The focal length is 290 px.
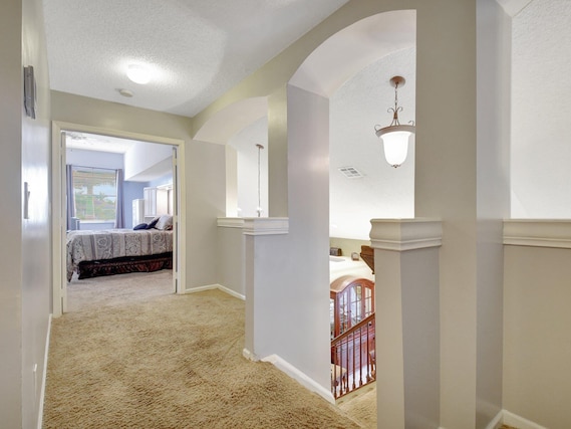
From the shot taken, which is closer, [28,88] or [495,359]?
[28,88]

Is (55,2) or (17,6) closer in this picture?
(17,6)

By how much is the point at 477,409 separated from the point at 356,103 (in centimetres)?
306

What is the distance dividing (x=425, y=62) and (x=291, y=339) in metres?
2.08

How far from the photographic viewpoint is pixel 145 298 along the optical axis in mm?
3602

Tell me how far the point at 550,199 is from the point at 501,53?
9.37 ft

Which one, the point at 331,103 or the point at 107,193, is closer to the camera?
the point at 331,103

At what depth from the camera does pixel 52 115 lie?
3116 millimetres

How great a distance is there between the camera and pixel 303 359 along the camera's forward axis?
2419 millimetres

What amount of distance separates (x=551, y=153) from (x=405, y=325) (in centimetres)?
289

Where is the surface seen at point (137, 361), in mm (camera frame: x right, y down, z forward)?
(-1017, 1015, 2067)

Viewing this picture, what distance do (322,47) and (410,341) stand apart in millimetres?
2017

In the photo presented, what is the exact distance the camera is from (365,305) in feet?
21.9

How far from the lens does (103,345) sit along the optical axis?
2.33m

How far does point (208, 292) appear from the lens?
3806 millimetres

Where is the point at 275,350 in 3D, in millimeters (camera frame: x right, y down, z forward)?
(-71, 1019, 2202)

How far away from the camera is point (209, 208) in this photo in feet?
13.1

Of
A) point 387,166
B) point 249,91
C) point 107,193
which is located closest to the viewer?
point 249,91

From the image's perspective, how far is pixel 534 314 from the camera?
1.33 meters

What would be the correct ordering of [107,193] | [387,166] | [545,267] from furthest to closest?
[107,193], [387,166], [545,267]

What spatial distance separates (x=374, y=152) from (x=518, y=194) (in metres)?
1.86

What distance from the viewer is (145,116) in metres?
3.67

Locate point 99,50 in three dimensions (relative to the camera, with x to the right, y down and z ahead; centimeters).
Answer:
(-152, -134, 246)
